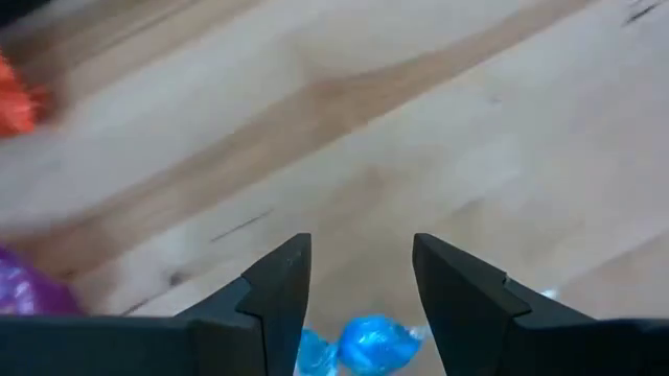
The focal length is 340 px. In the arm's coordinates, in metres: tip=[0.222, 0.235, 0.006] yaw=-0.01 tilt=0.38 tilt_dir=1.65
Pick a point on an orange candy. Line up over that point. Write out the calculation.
Orange candy: pixel (16, 104)
Where the gripper would land: (365, 242)
Gap right in the picture ≈ -0.125 m
Gap up in the picture ≈ 0.050 m
Picture right, in the arm's axes = (cos(yaw), sin(yaw)) = (cos(-0.01), sin(-0.01)) = (1.000, -0.010)
Picture up, in the arm's axes = (-sin(yaw), cos(yaw)) = (0.010, 1.000)
Move = gap right * picture right + gap up * picture up = -0.125 * (1.000, -0.010) + 0.050 * (0.010, 1.000) = (-0.124, 0.051) m
New position = tip + move = (0.222, 0.235) + (-0.124, 0.051) = (0.098, 0.286) m
Length of the move = sqrt((-0.124)^2 + 0.051^2) = 0.134 m
Lined up already (within 0.02 m)? 0.134 >= 0.02, so no
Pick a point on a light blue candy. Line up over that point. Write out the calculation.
Light blue candy: pixel (360, 345)
Where the gripper would land: (365, 242)
Gap right in the picture ≈ -0.003 m
Gap up in the picture ≈ -0.035 m
Picture right, in the arm's axes = (cos(yaw), sin(yaw)) = (cos(-0.01), sin(-0.01)) = (1.000, -0.010)
Picture up, in the arm's axes = (-sin(yaw), cos(yaw)) = (0.010, 1.000)
Move = gap right * picture right + gap up * picture up = -0.003 * (1.000, -0.010) + (-0.035) * (0.010, 1.000) = (-0.003, -0.035) m
New position = tip + move = (0.222, 0.235) + (-0.003, -0.035) = (0.219, 0.200) m
Length of the move = sqrt((-0.003)^2 + (-0.035)^2) = 0.035 m
Lined up already (within 0.02 m)? 0.035 >= 0.02, so no
